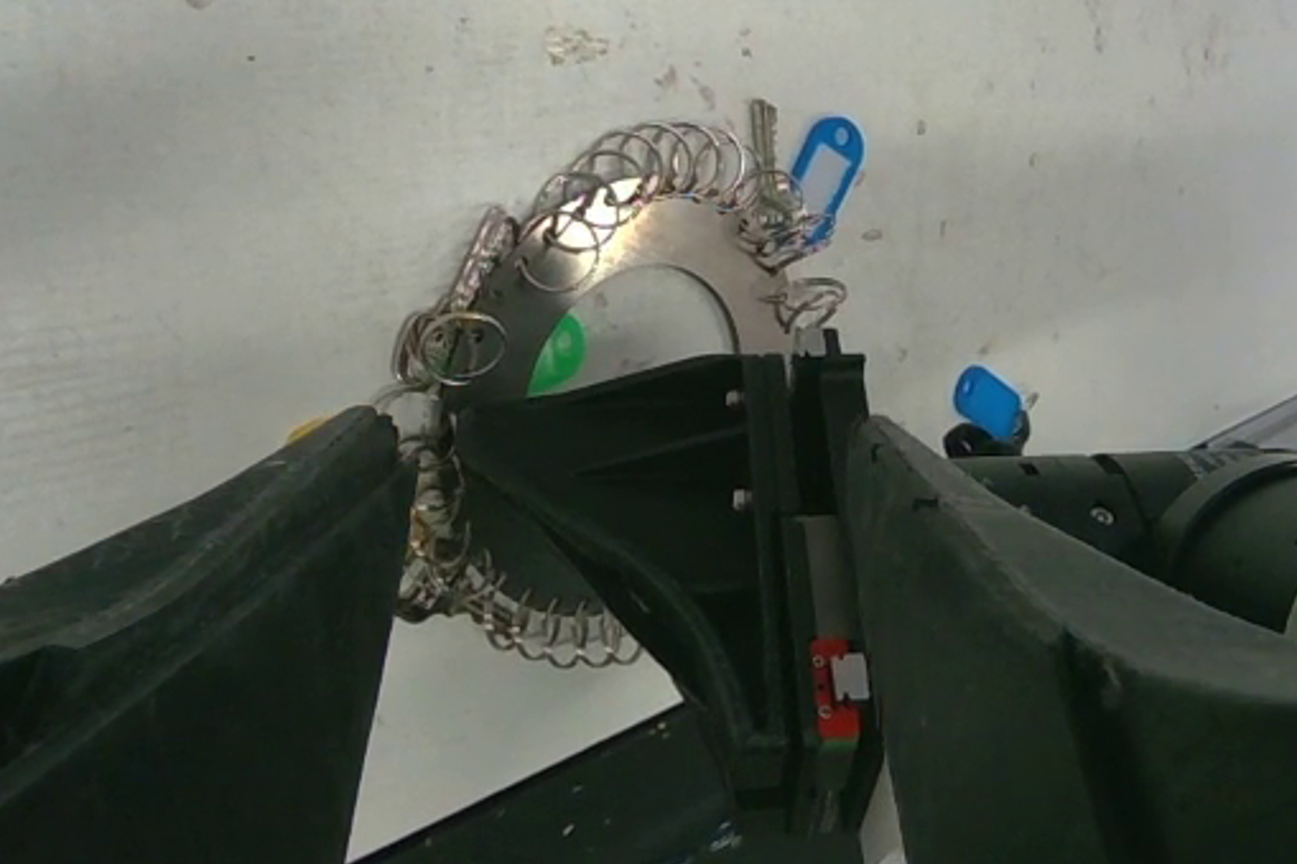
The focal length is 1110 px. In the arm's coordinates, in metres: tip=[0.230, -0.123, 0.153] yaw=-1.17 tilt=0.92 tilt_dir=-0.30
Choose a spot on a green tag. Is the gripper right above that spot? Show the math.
Green tag: at (564, 350)
Going straight down, the gripper lands at: (239, 267)
Offset right in the image ≈ 0.090 m
Offset up in the image ≈ -0.035 m
Image right, in the arm's axes = (cos(yaw), sin(yaw)) = (cos(-1.17), sin(-1.17)) = (0.390, -0.921)
Image up, in the arm's axes = (-sin(yaw), cos(yaw)) = (0.921, 0.390)
Move = offset right × image right + offset up × image up = 0.090 × (0.390, -0.921) + (-0.035) × (0.921, 0.390) = (0.003, -0.097) m
Target = tip + move = (0.230, -0.123) + (0.003, -0.097) = (0.233, -0.220) m
Distance to move = √(0.003² + (-0.097)²) = 0.097 m
Lined up (within 0.02 m)? 0.097 ≥ 0.02, so no
